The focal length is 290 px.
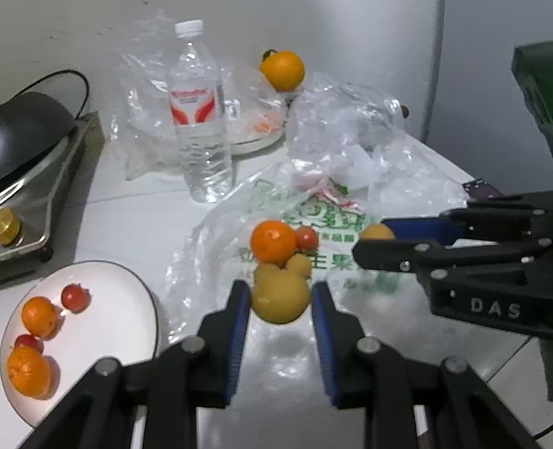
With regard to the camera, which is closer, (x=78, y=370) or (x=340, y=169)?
(x=78, y=370)

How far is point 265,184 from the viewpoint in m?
0.331

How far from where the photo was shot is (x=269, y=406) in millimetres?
178

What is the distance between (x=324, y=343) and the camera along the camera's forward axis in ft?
0.283

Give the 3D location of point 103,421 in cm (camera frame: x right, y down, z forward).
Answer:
(-3.9, 4.4, 4.5)

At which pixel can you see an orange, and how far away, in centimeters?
(281, 70), 53.2 centimeters

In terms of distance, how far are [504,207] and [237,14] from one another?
637 mm

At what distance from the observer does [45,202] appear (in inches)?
10.10

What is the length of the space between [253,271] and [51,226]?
0.940 ft

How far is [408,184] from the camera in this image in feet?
1.135

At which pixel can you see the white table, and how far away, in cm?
(115, 215), 35.8 cm

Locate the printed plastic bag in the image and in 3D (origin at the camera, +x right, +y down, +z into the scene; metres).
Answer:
[328, 244], at (0.056, 0.021, 0.309)

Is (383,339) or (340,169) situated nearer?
(383,339)

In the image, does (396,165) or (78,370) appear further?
(396,165)

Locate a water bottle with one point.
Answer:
(200, 125)

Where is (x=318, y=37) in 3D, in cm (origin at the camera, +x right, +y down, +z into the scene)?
(10.5, -46.4, 61.1)

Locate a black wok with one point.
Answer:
[5, 140]

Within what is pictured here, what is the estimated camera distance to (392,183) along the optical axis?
35.1cm

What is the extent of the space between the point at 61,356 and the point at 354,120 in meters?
0.405

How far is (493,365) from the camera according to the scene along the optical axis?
7.01 inches

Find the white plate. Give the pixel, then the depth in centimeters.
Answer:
(115, 325), 22.3 centimeters

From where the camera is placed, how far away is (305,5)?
54.8 centimetres
